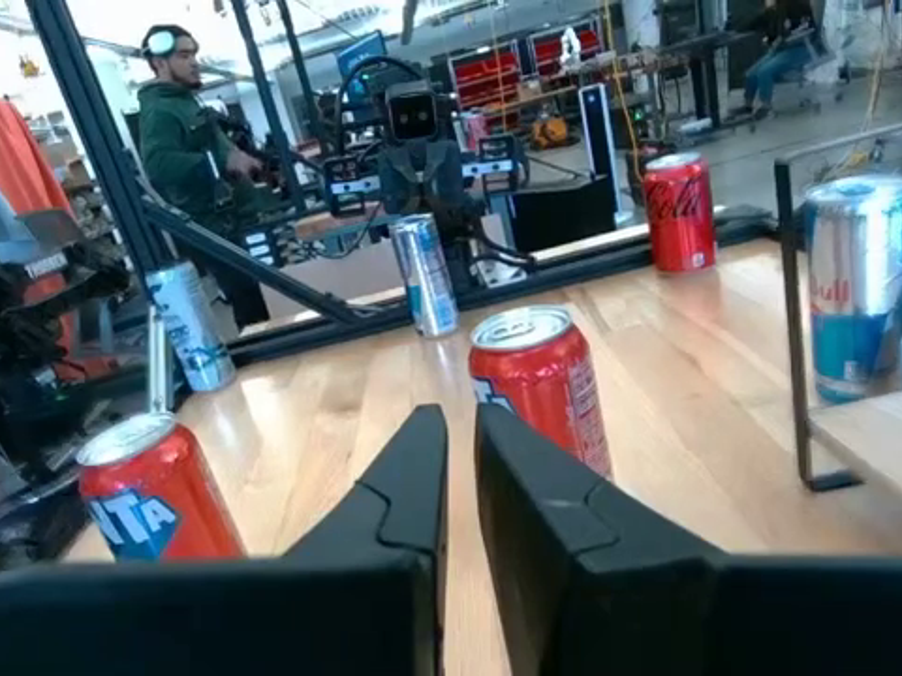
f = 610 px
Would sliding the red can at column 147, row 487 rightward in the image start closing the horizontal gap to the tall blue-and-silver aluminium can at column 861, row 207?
yes
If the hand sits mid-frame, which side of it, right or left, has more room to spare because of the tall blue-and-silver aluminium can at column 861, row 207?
left
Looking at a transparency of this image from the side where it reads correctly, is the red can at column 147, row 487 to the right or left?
left
